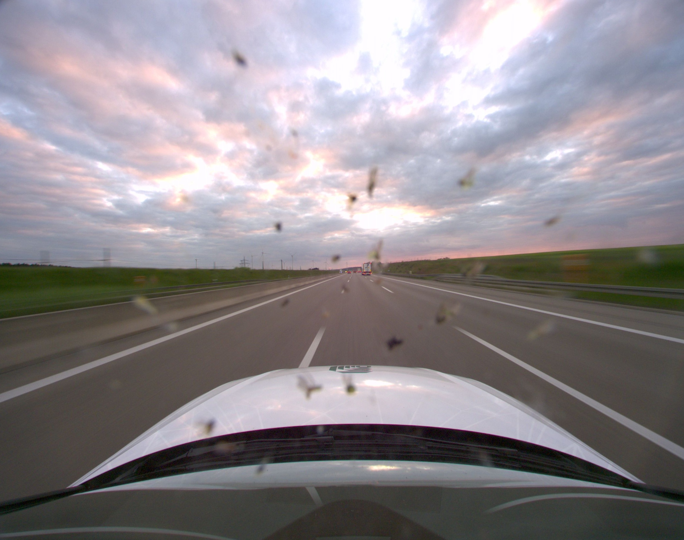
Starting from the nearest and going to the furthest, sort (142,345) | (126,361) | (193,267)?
(126,361)
(142,345)
(193,267)

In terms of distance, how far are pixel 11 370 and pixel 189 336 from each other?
269 centimetres

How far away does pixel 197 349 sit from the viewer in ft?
16.7

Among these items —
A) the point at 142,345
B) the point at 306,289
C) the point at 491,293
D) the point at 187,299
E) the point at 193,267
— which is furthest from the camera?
the point at 193,267

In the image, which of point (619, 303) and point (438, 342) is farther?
point (619, 303)

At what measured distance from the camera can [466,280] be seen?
89.8ft

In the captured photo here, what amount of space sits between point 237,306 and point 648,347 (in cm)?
1251

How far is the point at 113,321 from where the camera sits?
6129 mm

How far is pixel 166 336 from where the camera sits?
621 cm

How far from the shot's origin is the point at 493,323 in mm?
7048

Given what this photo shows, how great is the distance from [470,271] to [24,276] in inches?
1770

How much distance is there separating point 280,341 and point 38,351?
4.17 metres

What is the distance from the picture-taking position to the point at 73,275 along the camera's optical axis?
27.3 metres

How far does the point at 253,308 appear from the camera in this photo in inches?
433

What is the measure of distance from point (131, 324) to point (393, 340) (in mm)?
6588

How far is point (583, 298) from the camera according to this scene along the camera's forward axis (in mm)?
11254

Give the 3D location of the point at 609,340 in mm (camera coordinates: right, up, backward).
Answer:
(5282, -1430, -5149)

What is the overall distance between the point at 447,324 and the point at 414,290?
1152 centimetres

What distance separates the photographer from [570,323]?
6.88 metres

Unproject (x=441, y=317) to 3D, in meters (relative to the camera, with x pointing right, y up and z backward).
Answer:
(2.95, -1.52, -8.00)

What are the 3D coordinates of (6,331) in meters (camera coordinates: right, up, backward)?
(-5.64, -1.03, -4.24)

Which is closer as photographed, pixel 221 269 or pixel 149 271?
pixel 149 271

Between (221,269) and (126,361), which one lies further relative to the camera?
(221,269)
